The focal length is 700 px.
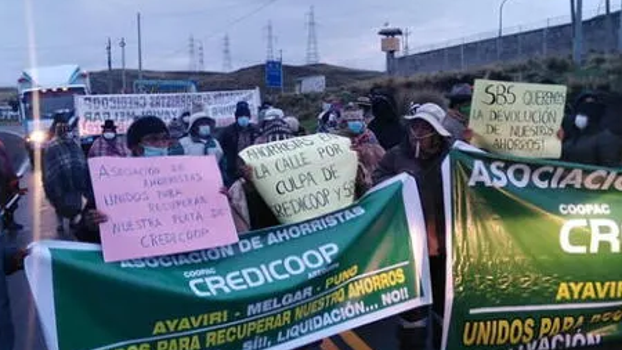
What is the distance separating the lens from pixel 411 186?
4909 millimetres

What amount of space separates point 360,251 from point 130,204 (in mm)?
1552

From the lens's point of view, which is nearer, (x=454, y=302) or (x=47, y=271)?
(x=47, y=271)

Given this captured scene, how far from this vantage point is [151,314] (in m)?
3.93

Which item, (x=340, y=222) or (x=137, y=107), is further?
(x=137, y=107)

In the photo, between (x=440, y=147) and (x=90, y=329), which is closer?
(x=90, y=329)

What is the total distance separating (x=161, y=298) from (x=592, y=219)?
10.1ft

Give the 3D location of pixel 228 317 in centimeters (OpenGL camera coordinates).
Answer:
(-49, -84, -413)

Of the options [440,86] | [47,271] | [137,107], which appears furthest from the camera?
[440,86]

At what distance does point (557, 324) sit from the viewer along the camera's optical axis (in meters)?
4.94

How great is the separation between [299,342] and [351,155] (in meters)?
1.43

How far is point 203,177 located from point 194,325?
36.3 inches

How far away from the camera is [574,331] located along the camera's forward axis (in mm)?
5000

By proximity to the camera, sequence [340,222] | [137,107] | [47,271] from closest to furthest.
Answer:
[47,271] < [340,222] < [137,107]

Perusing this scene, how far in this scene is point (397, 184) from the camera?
4.89 metres

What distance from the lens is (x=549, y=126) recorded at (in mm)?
5807

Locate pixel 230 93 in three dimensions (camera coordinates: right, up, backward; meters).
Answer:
(-2.09, 2.12, -18.05)

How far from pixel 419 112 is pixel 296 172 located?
1.03 m

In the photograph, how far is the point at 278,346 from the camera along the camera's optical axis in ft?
14.3

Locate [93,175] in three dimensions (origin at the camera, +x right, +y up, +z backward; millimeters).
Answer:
(-1217, 0, -3919)

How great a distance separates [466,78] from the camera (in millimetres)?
35202

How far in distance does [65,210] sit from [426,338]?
315 centimetres

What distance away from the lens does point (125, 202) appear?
158 inches
